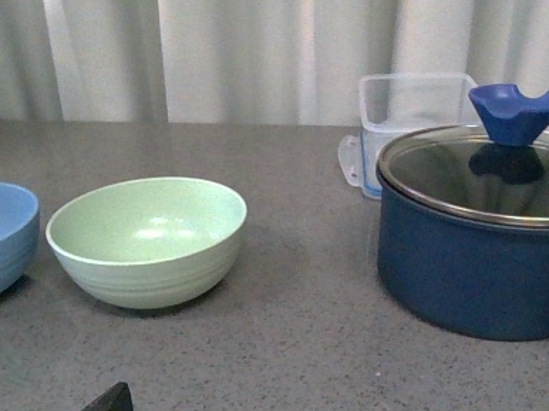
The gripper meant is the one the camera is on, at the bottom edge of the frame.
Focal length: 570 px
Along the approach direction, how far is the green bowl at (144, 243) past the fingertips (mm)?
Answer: approximately 320 mm
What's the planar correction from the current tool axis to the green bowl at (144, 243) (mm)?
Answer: left 138 mm, down 135 mm
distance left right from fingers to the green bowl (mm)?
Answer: left 138 mm
